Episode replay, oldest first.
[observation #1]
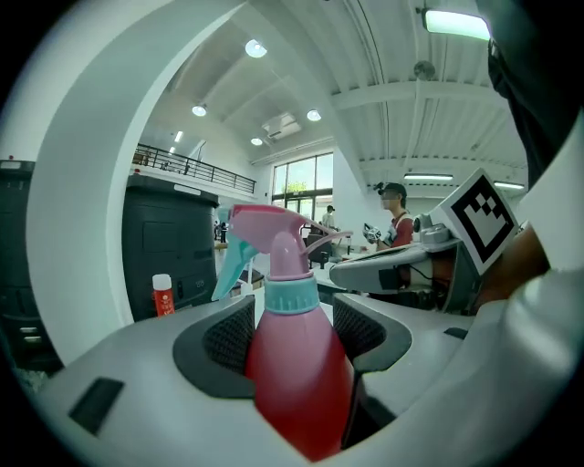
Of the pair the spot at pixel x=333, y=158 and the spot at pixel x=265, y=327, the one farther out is the spot at pixel x=333, y=158.
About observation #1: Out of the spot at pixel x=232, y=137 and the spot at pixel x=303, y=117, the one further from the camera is the spot at pixel x=232, y=137.
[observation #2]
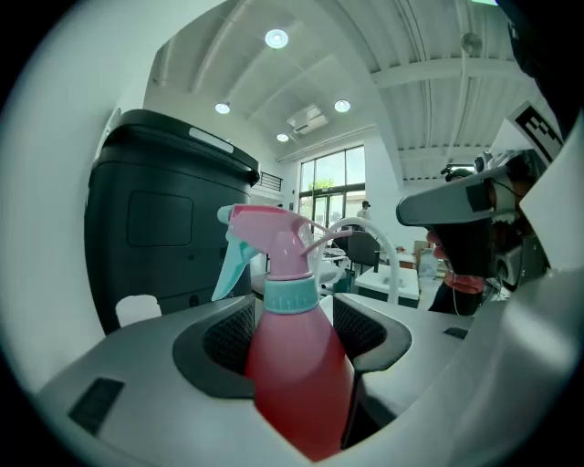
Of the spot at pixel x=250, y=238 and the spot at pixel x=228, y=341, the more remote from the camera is the spot at pixel x=250, y=238.
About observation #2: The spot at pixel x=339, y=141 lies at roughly 483 centimetres from the camera.
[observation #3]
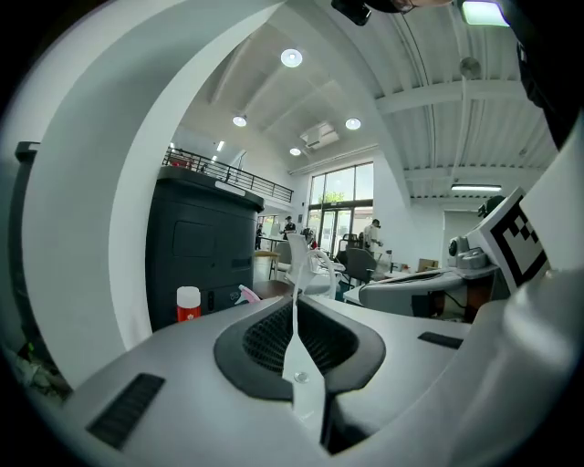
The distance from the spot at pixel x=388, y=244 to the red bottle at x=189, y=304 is 511 centimetres.
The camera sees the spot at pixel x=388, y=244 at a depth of 405 centimetres.
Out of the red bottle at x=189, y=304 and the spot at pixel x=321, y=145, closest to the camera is the red bottle at x=189, y=304.
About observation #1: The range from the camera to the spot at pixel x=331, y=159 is 523 centimetres.
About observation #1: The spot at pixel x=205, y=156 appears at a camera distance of 463 centimetres.
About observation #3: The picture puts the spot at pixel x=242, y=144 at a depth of 498 centimetres.
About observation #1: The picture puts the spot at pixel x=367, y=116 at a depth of 156 centimetres.
